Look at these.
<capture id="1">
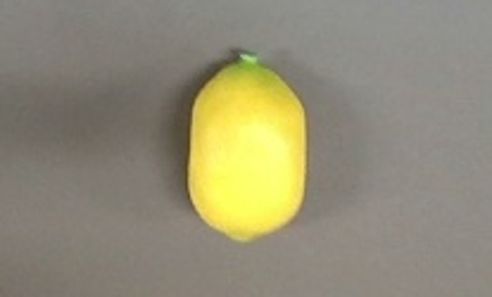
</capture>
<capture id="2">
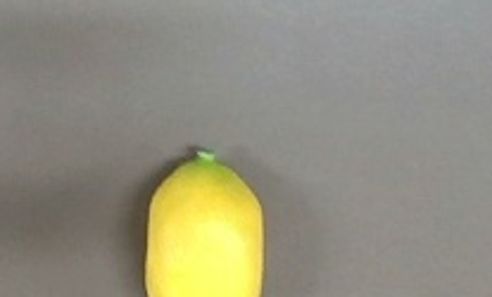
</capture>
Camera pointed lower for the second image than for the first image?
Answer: No.
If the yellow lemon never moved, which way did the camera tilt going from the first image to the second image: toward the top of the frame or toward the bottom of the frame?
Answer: Toward the top of the frame.
